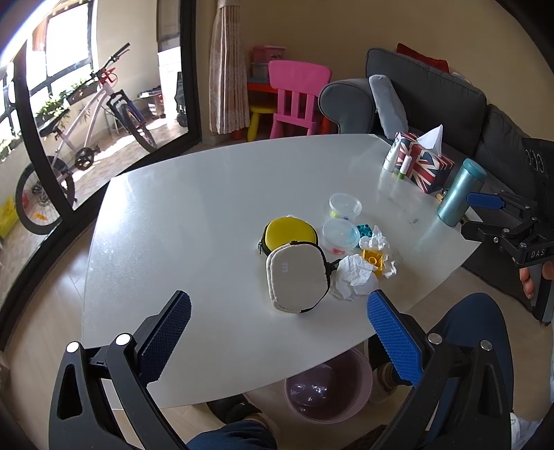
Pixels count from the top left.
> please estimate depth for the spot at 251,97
~129.3 centimetres
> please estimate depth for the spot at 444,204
~38.1 centimetres
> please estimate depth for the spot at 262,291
~27.3 centimetres
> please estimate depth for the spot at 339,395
~47.2 centimetres
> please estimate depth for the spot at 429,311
~72.0 centimetres
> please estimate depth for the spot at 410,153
~46.2 centimetres
